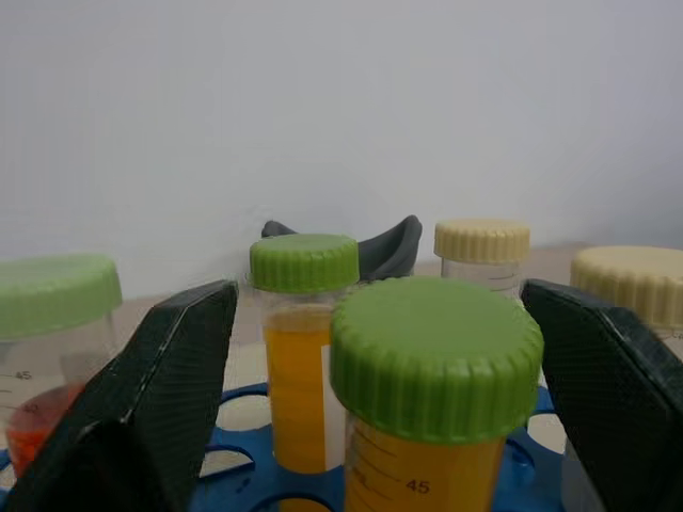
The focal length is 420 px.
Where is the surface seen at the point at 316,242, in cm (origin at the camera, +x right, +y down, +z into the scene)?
(-0.9, -0.5, 13.9)

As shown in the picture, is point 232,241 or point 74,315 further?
point 232,241

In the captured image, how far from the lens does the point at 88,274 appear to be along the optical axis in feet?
0.378

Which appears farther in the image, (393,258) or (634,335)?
(393,258)

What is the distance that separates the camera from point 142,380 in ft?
0.191

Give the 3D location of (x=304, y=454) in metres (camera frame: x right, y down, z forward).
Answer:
(-0.013, 0.066, 0.141)

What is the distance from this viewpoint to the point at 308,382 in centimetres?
13.7

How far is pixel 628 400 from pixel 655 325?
1.78 inches

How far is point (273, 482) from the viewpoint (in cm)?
13.7

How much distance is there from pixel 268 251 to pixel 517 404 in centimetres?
8.5

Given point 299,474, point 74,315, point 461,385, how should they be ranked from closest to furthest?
point 461,385
point 74,315
point 299,474

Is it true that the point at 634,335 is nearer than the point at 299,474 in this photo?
Yes

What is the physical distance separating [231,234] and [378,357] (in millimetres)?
498

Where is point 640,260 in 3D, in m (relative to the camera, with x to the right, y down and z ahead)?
(0.073, 0.001, 0.103)

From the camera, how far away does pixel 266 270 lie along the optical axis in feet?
0.423

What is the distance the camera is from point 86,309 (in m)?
0.114

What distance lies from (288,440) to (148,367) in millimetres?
94

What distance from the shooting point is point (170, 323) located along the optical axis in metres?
0.068

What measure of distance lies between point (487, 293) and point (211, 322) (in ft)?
0.176

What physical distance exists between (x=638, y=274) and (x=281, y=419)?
112 millimetres

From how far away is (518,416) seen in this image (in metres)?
0.064

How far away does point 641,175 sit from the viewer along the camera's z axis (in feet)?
2.720

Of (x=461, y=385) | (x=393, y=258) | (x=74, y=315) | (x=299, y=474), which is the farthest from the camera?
(x=393, y=258)
